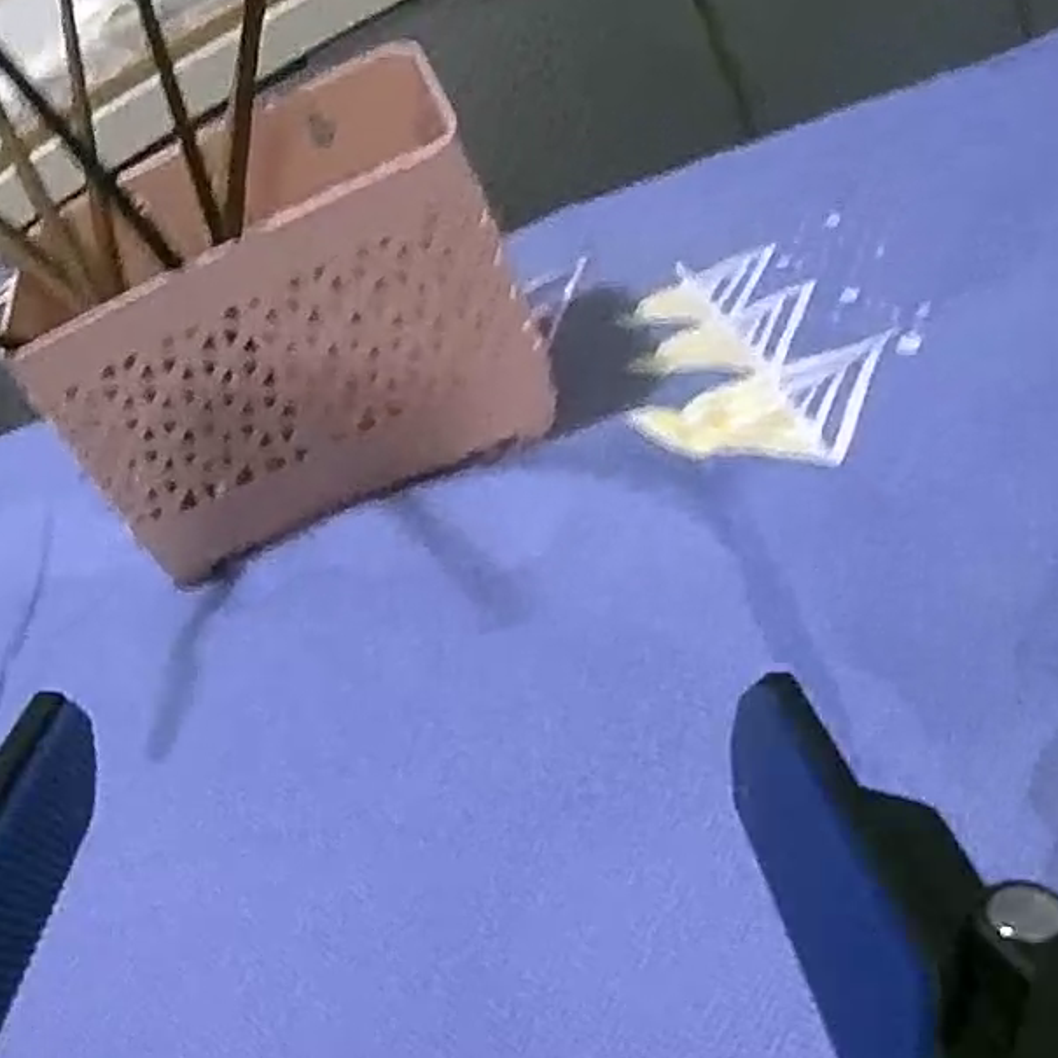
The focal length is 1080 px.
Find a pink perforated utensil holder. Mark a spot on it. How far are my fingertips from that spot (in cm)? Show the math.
Where the fingertips would meet: pixel (420, 731), depth ≈ 12.9 cm
Pink perforated utensil holder: pixel (359, 345), depth ≈ 33.4 cm
Ahead = object depth − fingertip depth = 33.4 − 12.9 = 20.5 cm
Right of the fingertips ≈ -1.7 cm
Down from the fingertips ≈ -6.4 cm
Straight-line distance = √(ahead² + right² + down²) = √(20.5² + (-1.7)² + (-6.4)²) = 21.5 cm
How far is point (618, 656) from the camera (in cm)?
26.1
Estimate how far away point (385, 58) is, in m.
0.375
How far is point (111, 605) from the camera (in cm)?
38.5
